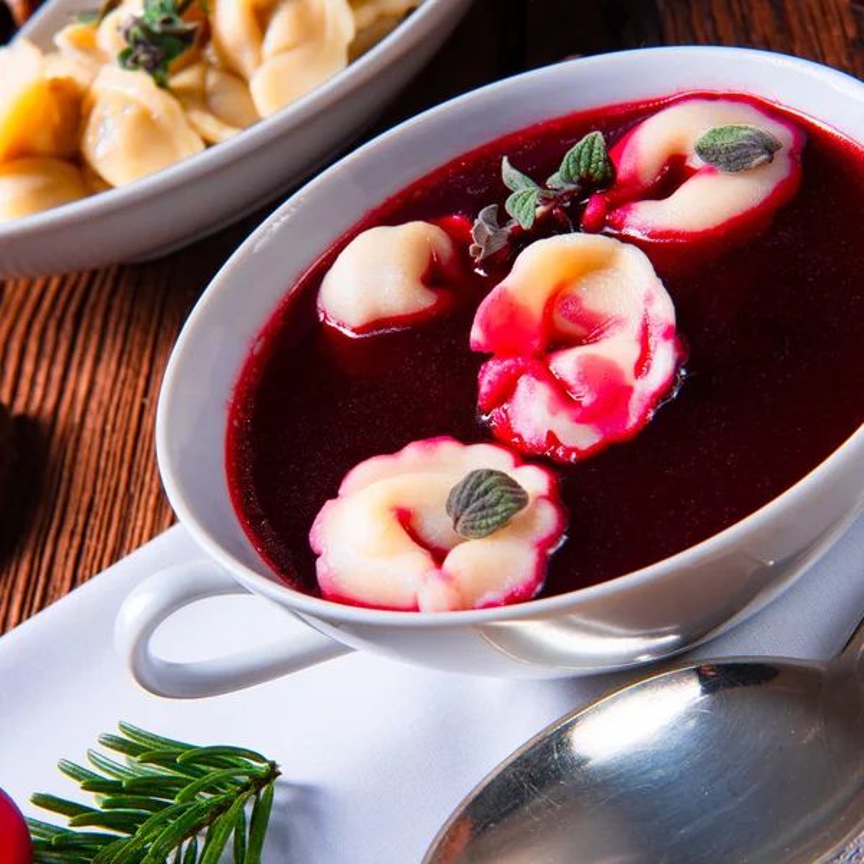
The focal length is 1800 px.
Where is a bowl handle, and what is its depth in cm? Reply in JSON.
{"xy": [218, 668], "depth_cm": 25.4}
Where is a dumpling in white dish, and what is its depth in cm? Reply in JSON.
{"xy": [134, 127], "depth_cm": 37.7}
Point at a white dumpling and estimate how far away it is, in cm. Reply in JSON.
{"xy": [388, 278], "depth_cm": 29.0}
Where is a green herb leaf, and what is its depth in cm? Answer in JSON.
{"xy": [736, 147], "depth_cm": 28.3}
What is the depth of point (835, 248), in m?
0.275
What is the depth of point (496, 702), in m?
0.266
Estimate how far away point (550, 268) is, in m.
0.277
